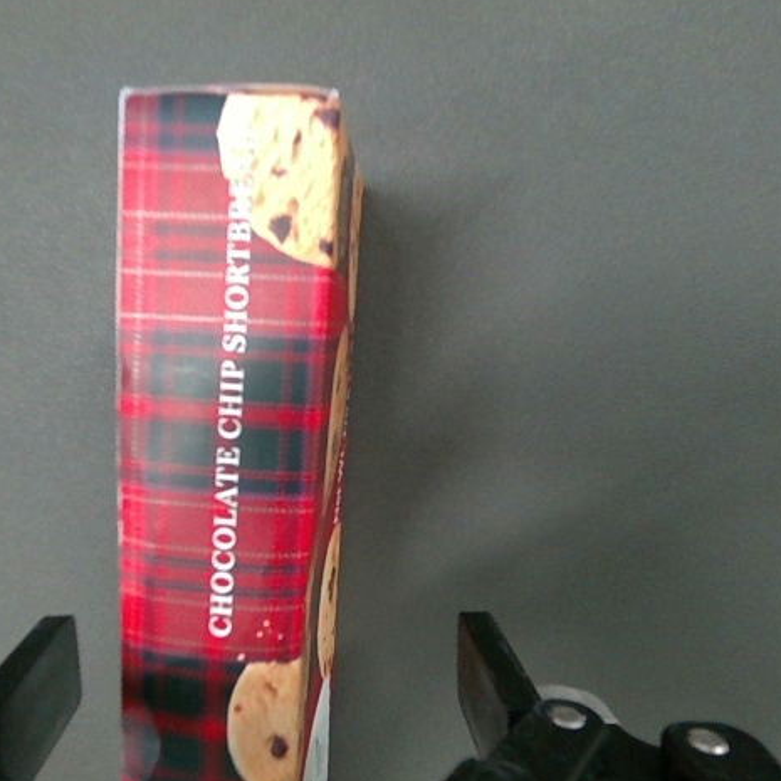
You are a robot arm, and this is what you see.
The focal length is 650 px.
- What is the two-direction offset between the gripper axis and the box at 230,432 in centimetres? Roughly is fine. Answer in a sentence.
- In the plane at right angles to the fingers, the tool must move to align with the box at 230,432 by 0 centimetres to the left and 5 centimetres up.
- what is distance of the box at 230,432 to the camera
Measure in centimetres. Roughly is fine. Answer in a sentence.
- The camera's distance to the box at 230,432 comes out to 12 centimetres.
